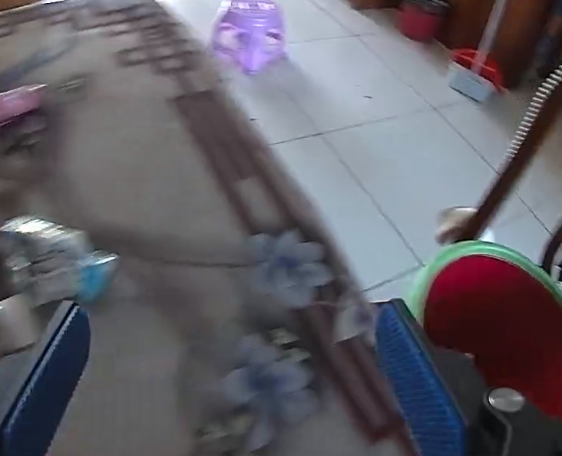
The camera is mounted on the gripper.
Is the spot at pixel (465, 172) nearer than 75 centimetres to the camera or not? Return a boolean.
false
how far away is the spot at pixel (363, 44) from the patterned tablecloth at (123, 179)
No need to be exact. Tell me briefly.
196 centimetres or so.
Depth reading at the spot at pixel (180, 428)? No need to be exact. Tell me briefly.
Roughly 26 centimetres from the viewpoint.
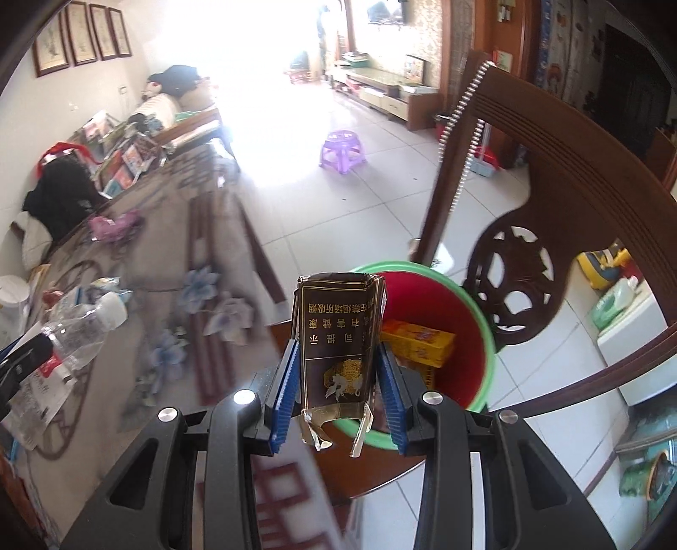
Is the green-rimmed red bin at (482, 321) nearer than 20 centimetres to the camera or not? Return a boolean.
false
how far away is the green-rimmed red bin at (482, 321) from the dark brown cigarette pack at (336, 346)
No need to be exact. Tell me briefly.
27 centimetres or so.
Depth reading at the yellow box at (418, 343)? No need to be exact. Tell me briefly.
Roughly 37 centimetres from the viewpoint.
